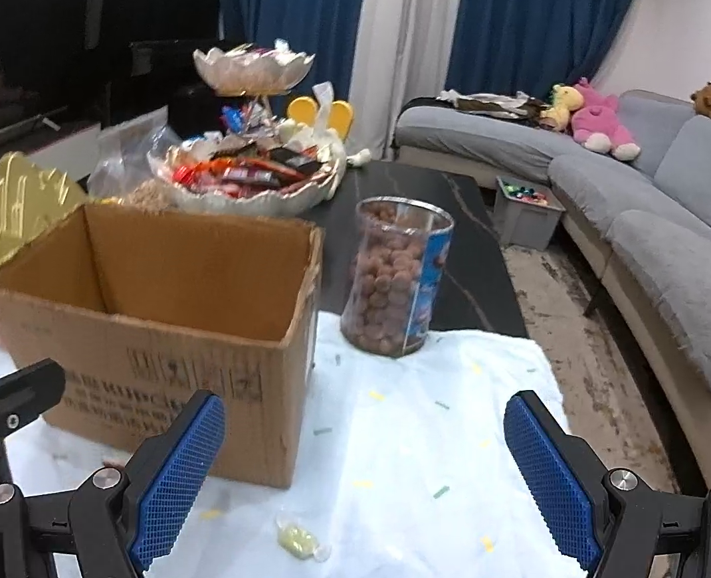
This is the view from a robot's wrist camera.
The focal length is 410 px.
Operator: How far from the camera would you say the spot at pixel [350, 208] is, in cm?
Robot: Approximately 75.4 centimeters.
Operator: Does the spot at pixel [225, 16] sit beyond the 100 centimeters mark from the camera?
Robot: yes
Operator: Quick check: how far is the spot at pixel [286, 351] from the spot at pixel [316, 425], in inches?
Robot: roughly 6.4 inches
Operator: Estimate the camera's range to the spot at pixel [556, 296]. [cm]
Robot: The depth is 134.1 centimeters.
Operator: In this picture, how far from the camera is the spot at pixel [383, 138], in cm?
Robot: Estimated at 247.5 centimeters.
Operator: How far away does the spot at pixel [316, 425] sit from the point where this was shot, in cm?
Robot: Roughly 33.8 centimeters from the viewpoint.
